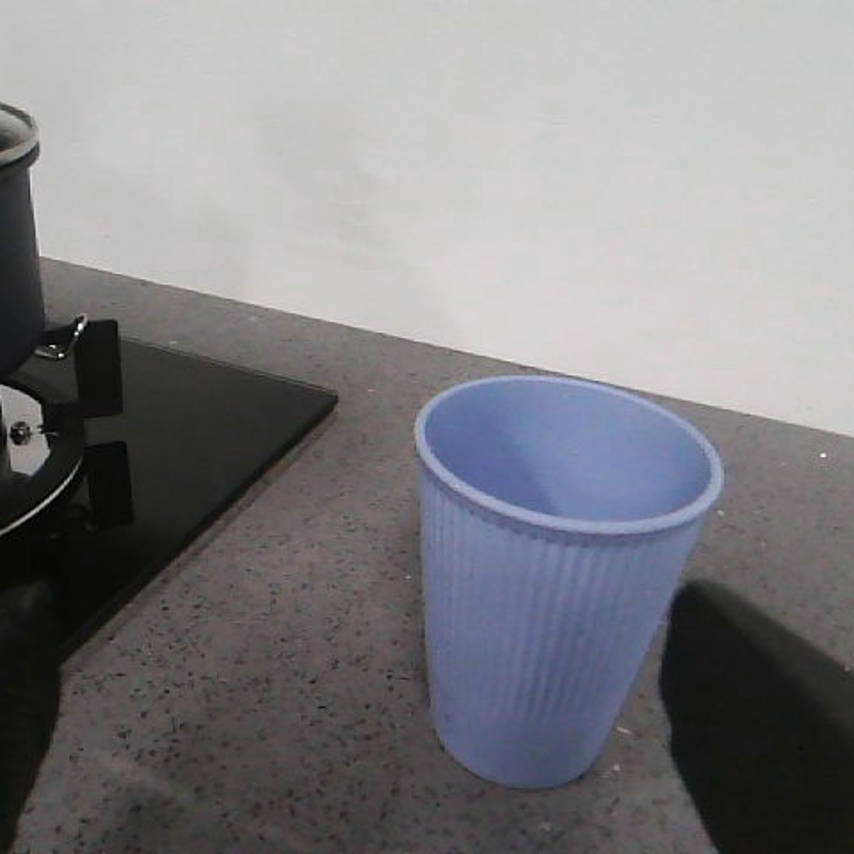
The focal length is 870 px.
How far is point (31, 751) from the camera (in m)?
0.10
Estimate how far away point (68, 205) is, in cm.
63.0
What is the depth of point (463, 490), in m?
0.22
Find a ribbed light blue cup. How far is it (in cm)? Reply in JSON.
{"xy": [568, 497], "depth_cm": 28.7}
